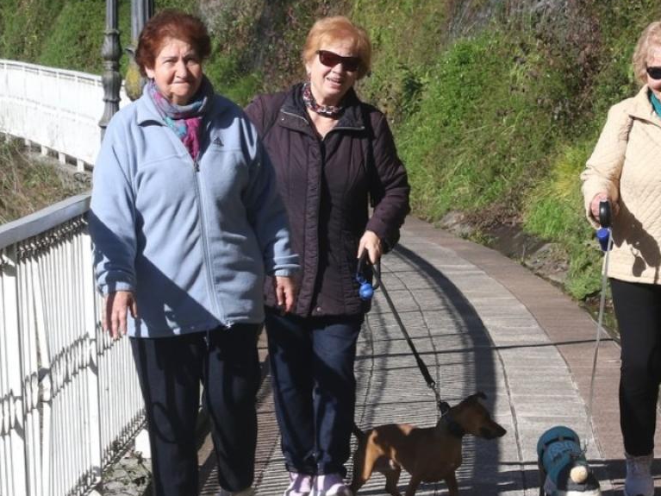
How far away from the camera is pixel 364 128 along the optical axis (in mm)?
5716

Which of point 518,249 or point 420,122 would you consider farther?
point 420,122

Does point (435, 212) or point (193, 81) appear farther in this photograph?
point (435, 212)

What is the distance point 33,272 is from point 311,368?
1.39 m

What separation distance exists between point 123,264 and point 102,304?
0.96m

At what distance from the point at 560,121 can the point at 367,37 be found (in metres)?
10.8

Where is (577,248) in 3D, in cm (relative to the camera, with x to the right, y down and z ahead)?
(190, 0, 1214)

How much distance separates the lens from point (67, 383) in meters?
5.35

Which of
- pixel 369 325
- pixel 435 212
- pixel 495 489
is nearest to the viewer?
pixel 495 489

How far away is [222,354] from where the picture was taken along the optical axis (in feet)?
17.1

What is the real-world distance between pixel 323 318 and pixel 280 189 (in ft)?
1.62

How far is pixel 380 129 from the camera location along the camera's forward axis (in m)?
5.78

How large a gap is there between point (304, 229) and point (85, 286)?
2.64ft

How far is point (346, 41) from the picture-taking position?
5.56 metres

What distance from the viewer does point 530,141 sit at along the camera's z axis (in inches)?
648

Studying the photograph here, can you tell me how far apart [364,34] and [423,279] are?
255 inches

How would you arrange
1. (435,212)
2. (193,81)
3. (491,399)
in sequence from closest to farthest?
(193,81), (491,399), (435,212)

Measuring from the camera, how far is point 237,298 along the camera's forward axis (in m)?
5.10

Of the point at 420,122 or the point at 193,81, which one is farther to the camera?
the point at 420,122

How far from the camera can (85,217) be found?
5670 mm

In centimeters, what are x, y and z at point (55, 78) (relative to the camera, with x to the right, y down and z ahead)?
(-417, -256, 2424)

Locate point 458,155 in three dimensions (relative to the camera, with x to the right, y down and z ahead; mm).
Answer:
(1423, -1029, 17688)

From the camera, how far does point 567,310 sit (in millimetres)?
10697
